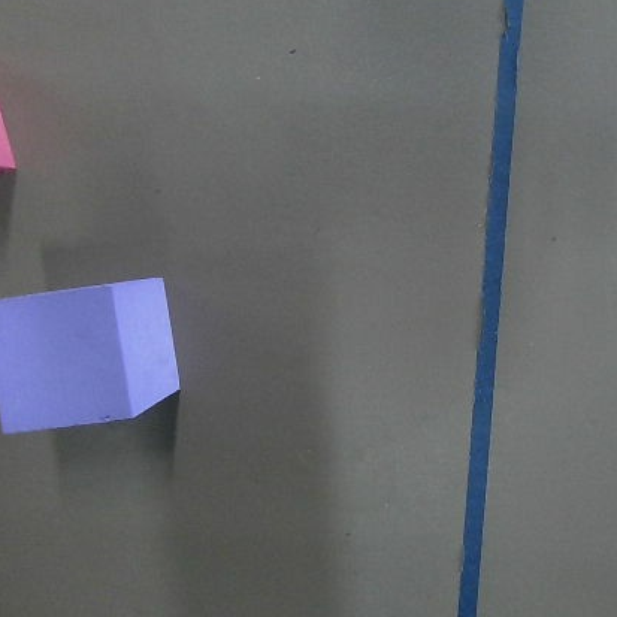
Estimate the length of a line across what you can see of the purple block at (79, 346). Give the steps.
True size ≈ 6.0 cm
Opposite edges: (71, 289), (91, 425)
Size in the image = √((91 − 71)² + (425 − 289)²) = 137 px
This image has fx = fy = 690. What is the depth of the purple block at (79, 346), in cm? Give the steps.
Distance from the camera = focal length × true size / size in the image = 690 × 6.0 / 137 = 30.2 cm
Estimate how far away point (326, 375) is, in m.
0.362
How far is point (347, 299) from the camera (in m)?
0.359
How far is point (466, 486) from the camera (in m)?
0.366
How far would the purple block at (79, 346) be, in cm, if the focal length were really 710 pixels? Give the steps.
Distance from the camera = focal length × true size / size in the image = 710 × 6.0 / 137 = 31.1 cm
